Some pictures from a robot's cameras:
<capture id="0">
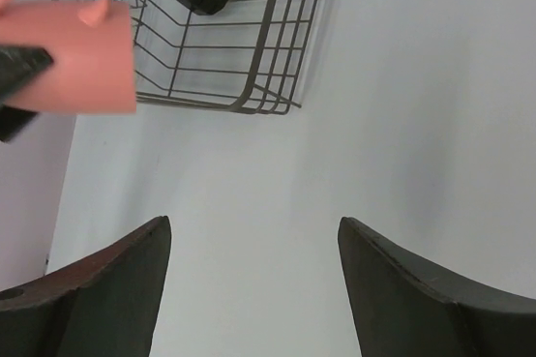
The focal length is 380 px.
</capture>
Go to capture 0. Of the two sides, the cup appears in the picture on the left.
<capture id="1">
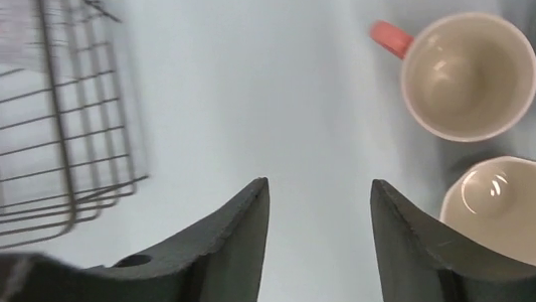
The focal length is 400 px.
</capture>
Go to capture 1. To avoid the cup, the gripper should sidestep left.
